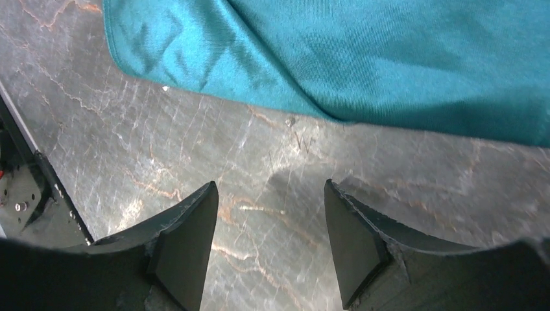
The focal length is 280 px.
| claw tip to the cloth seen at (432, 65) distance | 4 inches |
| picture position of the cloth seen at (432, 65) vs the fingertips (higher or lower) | higher |
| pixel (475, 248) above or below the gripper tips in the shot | below |
